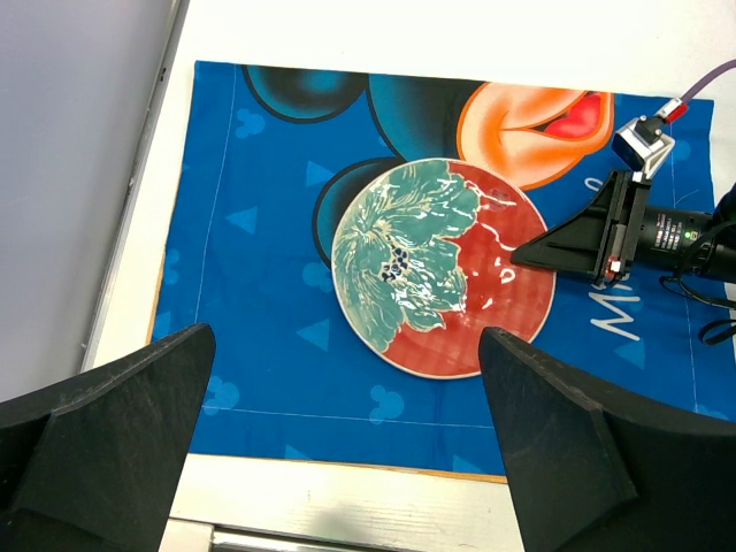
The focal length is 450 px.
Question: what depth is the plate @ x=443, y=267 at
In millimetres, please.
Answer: It's 449 mm away.

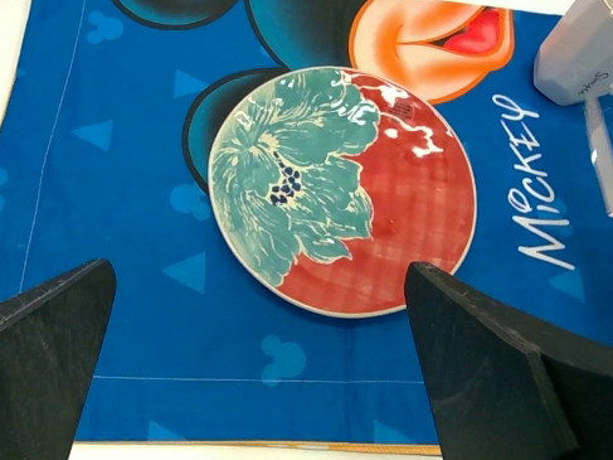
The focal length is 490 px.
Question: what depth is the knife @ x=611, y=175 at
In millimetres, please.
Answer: It's 453 mm away.

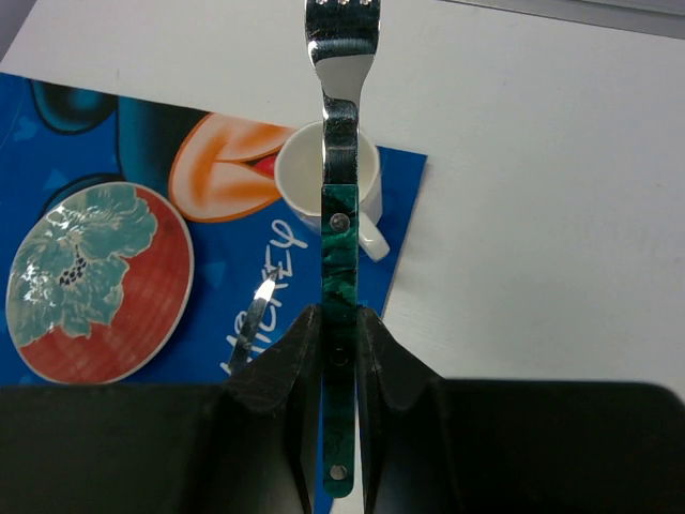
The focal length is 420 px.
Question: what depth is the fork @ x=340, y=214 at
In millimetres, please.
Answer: It's 138 mm away.

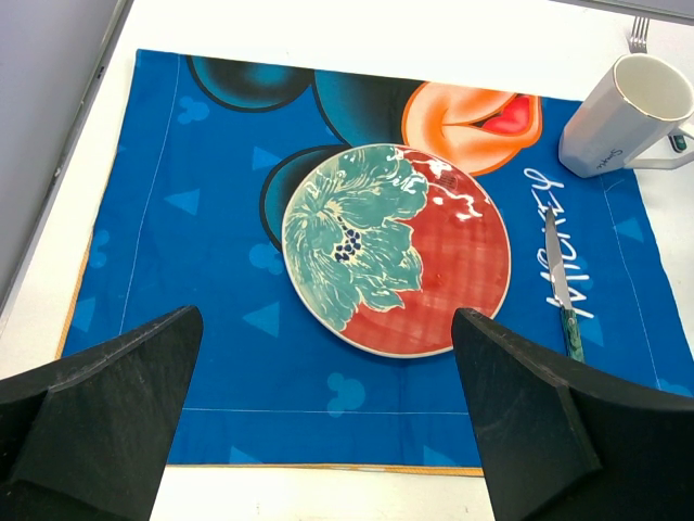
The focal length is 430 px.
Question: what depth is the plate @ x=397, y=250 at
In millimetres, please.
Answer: It's 408 mm away.

